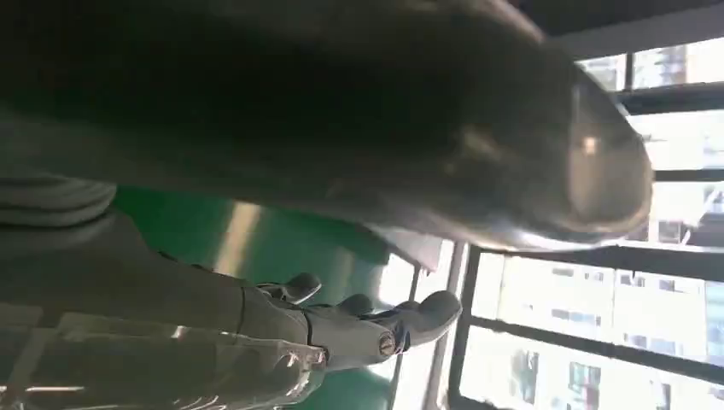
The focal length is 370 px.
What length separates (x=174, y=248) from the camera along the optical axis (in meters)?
0.318

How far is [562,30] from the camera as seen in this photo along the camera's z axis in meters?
0.310

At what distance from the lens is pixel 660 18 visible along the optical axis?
0.275m

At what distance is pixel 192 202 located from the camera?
0.330 m

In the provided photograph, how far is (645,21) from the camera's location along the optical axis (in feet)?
0.921

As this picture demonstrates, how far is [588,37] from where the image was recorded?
0.303 m
